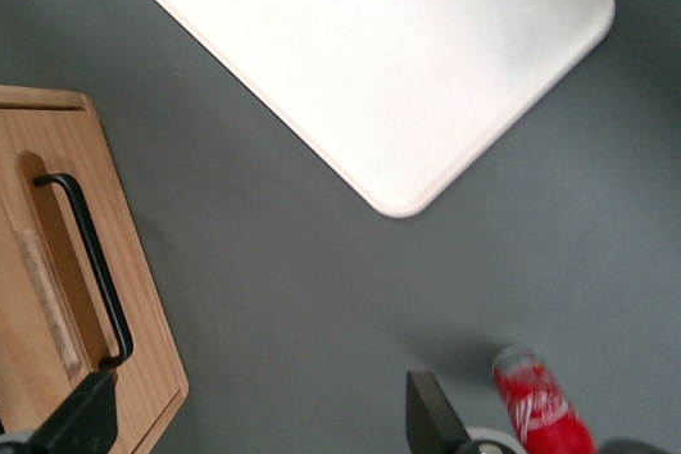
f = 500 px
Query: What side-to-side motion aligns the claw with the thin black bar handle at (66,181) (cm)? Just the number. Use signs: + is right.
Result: -16.7
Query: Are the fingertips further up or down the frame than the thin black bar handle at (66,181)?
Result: down
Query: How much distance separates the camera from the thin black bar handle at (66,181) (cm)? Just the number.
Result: 39.1
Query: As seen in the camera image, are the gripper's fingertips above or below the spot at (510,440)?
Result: above
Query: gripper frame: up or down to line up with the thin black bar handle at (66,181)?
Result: up
